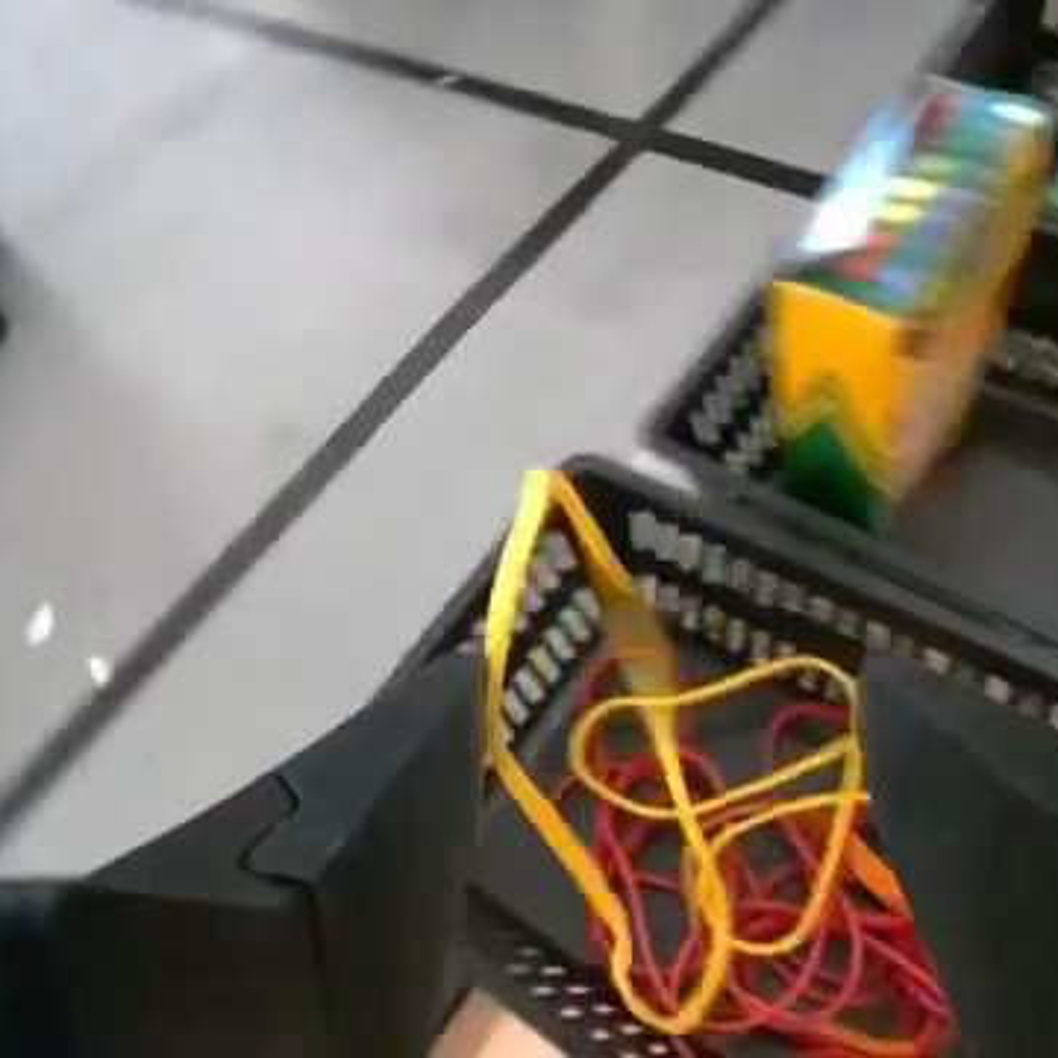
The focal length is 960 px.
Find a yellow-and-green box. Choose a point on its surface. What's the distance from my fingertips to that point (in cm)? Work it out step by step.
Where the fingertips would meet: pixel (681, 703), depth: about 11.0 cm
Yellow-and-green box: pixel (903, 280), depth: about 18.7 cm
Forward = object depth - fingertip depth = 18.7 - 11.0 = 7.7 cm
Right of the fingertips: about 5.1 cm
Down from the fingertips: about -7.0 cm
Straight-line distance = sqrt(forward^2 + right^2 + down^2) = sqrt(7.7^2 + 5.1^2 + (-7.0)^2) = 11.6 cm
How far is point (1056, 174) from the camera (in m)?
0.305
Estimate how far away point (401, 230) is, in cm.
196.2
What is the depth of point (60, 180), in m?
2.377
